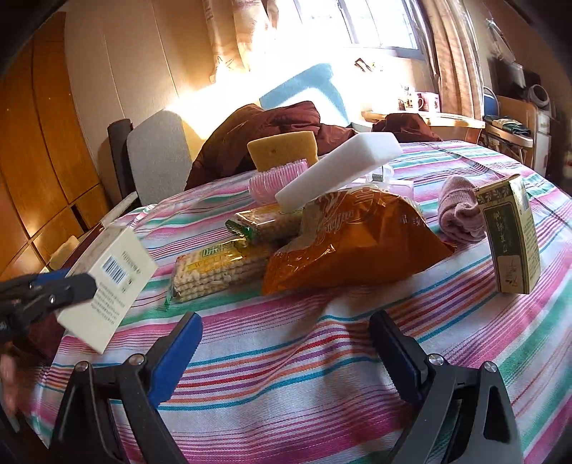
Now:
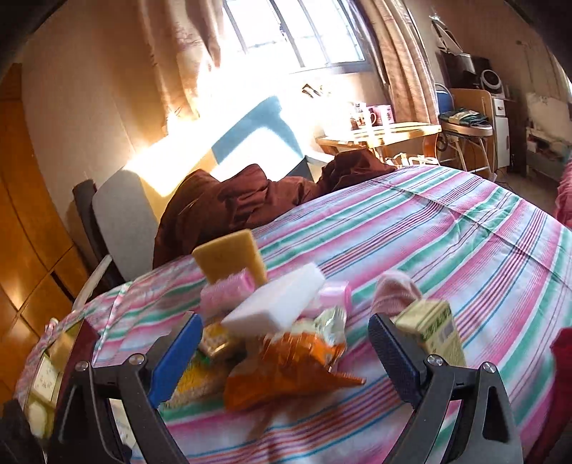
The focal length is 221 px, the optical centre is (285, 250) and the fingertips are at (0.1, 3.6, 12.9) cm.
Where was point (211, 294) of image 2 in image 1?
[263, 179]
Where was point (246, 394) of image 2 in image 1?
[299, 266]
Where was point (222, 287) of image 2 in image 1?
[277, 172]
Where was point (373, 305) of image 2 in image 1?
[442, 200]
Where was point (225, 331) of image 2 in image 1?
[277, 209]
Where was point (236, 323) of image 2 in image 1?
[297, 184]
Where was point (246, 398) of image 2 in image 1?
[299, 269]
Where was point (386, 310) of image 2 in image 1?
[457, 200]
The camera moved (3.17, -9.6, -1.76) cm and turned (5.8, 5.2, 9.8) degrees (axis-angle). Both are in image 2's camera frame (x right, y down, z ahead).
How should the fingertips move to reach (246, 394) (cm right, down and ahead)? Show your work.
In image 1: (299, 266)
Lens distortion: too large to triangulate
Estimated depth: about 14.8 cm
Right of the camera: about -3.1 cm
Down from the camera: about 11.6 cm
From the fingertips = (right, down, depth) - fingertips = (-3.1, 11.6, 14.8) - (0.1, 3.6, 12.9) = (-3.2, 8.0, 1.9) cm
Would closing now pinch that exact spot? no
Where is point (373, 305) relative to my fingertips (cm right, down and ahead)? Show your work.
In image 1: (442, 200)
Lens distortion: too large to triangulate
Estimated depth: about 17.8 cm
Right of the camera: about 7.7 cm
Down from the camera: about 4.8 cm
From the fingertips = (right, down, depth) - fingertips = (7.7, 4.8, 17.8) - (0.1, 3.6, 12.9) = (7.6, 1.2, 4.9) cm
Would closing now pinch that exact spot? no
